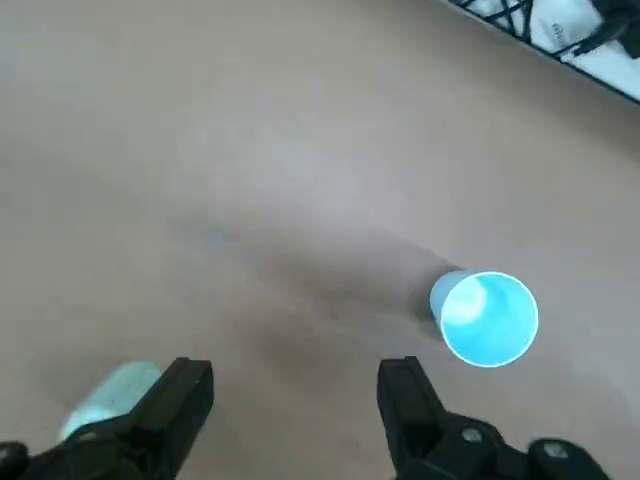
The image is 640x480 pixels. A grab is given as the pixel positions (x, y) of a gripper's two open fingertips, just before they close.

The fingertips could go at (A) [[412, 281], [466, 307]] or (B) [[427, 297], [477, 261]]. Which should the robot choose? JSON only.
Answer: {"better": "A", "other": "blocked"}

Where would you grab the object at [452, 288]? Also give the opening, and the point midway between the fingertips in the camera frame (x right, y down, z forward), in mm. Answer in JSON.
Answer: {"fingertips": [[424, 287], [454, 301]], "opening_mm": 29, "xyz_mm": [102, 44, 340]}

